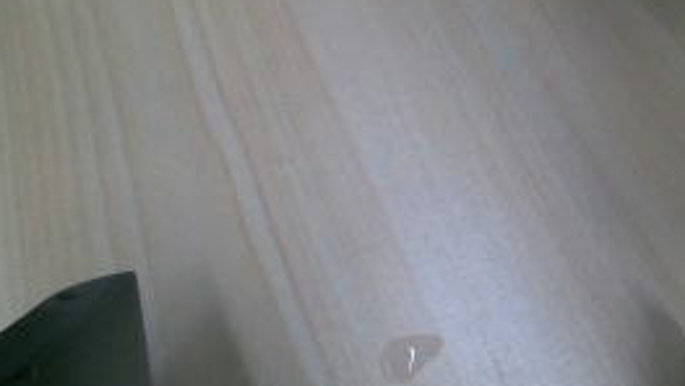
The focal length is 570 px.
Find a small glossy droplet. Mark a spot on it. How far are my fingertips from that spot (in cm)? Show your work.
Where the fingertips would meet: at (416, 290), depth ≈ 11.2 cm
Small glossy droplet: at (412, 350), depth ≈ 10.0 cm
Forward = object depth - fingertip depth = 10.0 - 11.2 = -1.2 cm
Right of the fingertips ≈ -0.2 cm
Down from the fingertips ≈ 1.0 cm
Total distance = sqrt(forward^2 + right^2 + down^2) = sqrt((-1.2)^2 + (-0.2)^2 + 1.0^2) = 1.6 cm
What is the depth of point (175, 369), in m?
0.10
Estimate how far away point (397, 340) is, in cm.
10.1
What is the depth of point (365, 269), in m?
0.11
